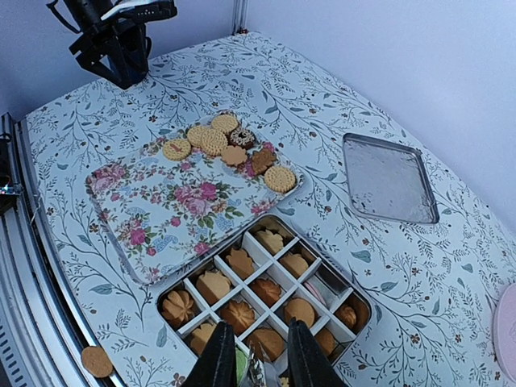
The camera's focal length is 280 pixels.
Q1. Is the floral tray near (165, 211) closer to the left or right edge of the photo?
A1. left

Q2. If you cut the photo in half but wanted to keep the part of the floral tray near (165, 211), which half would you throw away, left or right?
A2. right

